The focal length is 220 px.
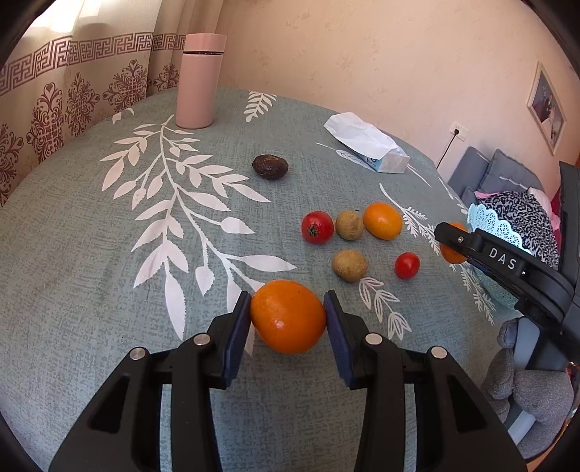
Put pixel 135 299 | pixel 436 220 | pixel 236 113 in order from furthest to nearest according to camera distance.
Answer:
pixel 236 113 > pixel 436 220 > pixel 135 299

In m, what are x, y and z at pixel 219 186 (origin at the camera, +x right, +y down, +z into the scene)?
(-0.069, -0.054, 0.218)

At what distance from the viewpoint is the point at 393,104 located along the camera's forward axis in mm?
1014

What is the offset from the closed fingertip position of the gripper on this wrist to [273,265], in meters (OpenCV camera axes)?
(-0.011, -0.015, 0.040)

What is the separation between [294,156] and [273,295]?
0.239 meters

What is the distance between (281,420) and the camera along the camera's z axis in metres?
0.093

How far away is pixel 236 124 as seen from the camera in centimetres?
34.5

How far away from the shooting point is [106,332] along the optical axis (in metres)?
0.094

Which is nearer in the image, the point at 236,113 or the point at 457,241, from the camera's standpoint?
the point at 457,241

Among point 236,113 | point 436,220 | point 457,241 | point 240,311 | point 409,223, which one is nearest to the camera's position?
point 240,311

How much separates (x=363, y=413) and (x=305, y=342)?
0.071 metres

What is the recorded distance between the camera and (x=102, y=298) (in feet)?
0.352

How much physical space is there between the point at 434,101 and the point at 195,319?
156.0cm

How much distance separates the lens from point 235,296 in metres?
0.143

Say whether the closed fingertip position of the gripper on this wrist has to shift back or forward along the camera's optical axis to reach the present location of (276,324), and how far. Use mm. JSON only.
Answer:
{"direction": "back", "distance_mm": 31}

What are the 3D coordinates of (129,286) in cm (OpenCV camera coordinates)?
(-10.7, 3.2, 12.2)

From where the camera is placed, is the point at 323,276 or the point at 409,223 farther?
the point at 409,223

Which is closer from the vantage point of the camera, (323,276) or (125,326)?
(125,326)

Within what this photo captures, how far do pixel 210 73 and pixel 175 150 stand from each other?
0.459 feet

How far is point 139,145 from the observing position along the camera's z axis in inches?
8.74

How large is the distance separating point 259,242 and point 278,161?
4.30 inches

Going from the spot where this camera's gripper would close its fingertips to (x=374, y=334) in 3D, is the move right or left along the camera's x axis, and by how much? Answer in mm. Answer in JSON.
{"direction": "right", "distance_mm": 34}

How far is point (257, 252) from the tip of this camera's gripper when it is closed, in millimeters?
56

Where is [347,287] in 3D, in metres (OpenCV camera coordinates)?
(0.048, 0.039, 0.175)

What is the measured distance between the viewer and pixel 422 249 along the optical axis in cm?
24.3

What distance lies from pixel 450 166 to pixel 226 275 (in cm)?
177.8

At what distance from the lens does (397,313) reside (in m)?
0.168
